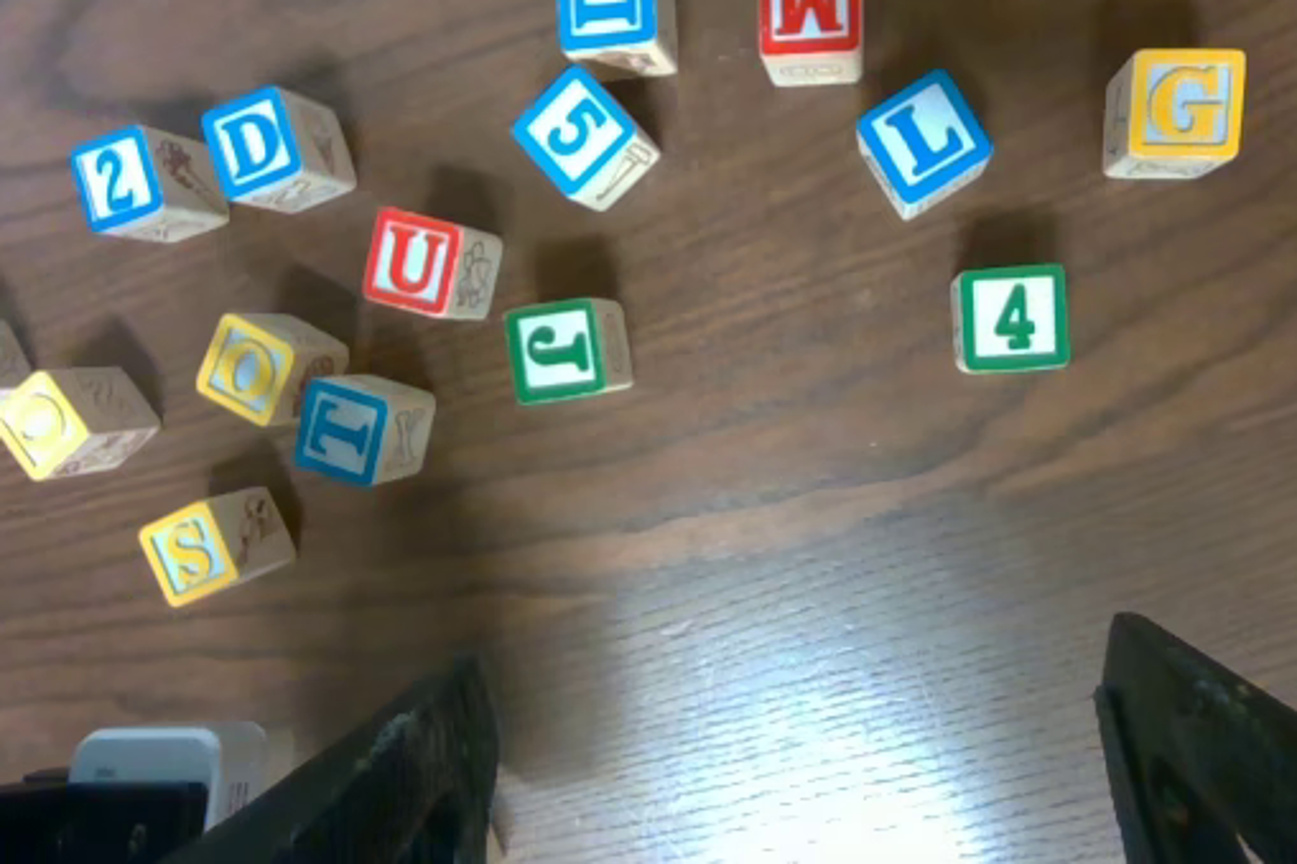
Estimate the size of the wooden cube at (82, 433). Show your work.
True span ≈ 4.0 cm
Opposite edges: (38, 373), (108, 467)
Apparent span = √((108 − 38)² + (467 − 373)²) = 117 px
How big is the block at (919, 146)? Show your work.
True span ≈ 3.3 cm
Opposite edges: (874, 175), (971, 114)
Apparent span = √((971 − 874)² + (175 − 114)²) = 115 px
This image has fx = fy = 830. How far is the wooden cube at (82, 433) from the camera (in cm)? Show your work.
Depth = focal length × true span / apparent span = 830 × 4.0 / 117 = 28.4 cm
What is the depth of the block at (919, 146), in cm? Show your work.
Depth = focal length × true span / apparent span = 830 × 3.3 / 115 = 23.8 cm
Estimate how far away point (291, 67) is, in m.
0.298
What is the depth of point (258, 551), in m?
0.293
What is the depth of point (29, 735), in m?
0.331
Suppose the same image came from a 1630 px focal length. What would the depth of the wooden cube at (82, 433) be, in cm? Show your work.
Depth = focal length × true span / apparent span = 1630 × 4.0 / 117 = 55.7 cm
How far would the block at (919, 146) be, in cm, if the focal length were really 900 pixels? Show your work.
Depth = focal length × true span / apparent span = 900 × 3.3 / 115 = 25.8 cm
